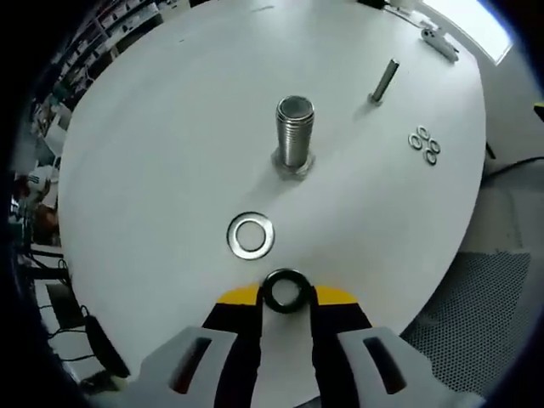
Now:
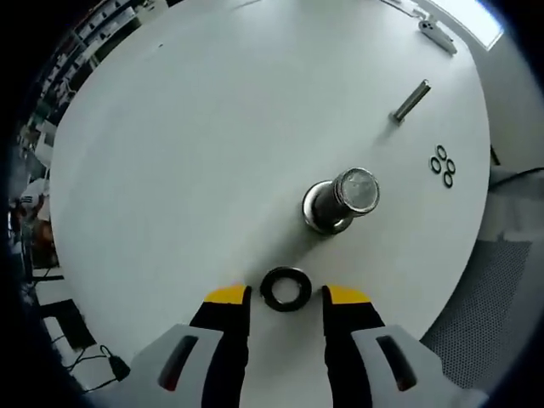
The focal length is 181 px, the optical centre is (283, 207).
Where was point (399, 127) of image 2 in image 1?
[377, 108]
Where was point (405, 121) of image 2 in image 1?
[384, 103]
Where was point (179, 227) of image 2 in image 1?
[168, 180]
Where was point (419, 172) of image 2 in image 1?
[397, 149]
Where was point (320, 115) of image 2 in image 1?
[300, 95]
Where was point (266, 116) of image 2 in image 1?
[254, 96]
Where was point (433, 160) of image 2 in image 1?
[414, 138]
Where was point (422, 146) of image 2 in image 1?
[401, 126]
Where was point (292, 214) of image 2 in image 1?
[263, 170]
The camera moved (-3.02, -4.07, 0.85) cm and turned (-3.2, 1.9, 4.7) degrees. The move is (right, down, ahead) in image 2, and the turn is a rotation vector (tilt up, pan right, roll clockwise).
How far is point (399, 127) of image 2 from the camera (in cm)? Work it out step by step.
Match in image 1: (377, 108)
Lens distortion: too large to triangulate
Depth by eye: about 14.0 cm
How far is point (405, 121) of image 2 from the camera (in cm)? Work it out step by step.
Match in image 1: (384, 103)
Lens distortion: too large to triangulate
Depth by eye: about 14.1 cm
